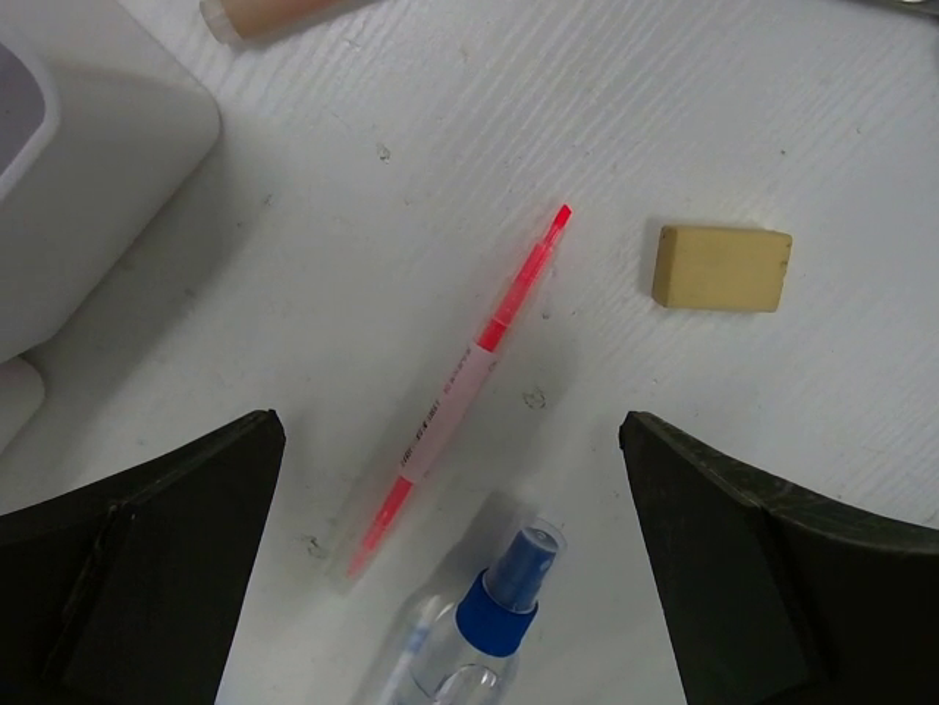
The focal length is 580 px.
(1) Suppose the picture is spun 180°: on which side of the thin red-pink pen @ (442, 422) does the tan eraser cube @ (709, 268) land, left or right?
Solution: left
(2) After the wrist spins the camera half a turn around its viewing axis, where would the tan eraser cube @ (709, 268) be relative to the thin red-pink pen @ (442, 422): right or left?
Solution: left
